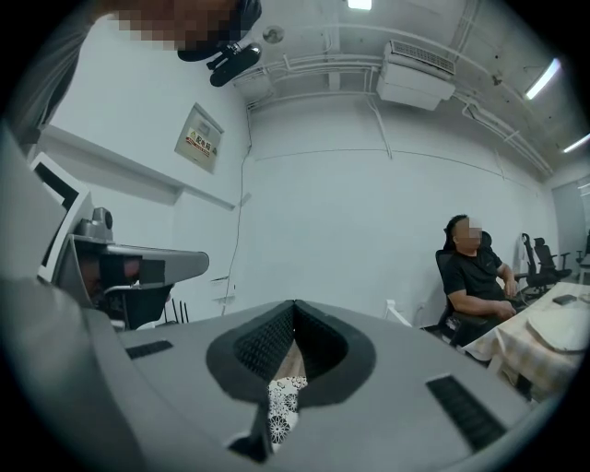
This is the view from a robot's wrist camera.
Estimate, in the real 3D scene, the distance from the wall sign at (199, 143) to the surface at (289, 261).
1.35 metres
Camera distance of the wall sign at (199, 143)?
0.89 metres
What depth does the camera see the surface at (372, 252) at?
1.22 metres
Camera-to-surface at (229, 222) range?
1.38 metres
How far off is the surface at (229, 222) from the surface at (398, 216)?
1.72 metres
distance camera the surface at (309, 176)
1.37 metres
